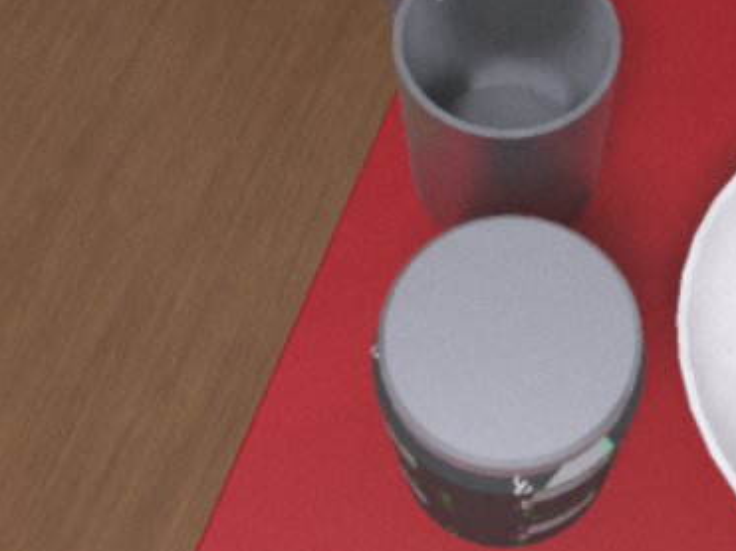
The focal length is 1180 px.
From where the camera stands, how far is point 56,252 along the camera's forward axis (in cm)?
134.5

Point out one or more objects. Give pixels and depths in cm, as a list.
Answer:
- mug [500, 72]: 48.2 cm
- jar [508, 377]: 31.7 cm

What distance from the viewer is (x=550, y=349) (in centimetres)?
31.8

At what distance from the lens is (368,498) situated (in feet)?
1.446

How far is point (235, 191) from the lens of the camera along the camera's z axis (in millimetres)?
1351

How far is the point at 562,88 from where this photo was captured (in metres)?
0.473

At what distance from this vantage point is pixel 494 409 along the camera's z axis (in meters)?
0.314
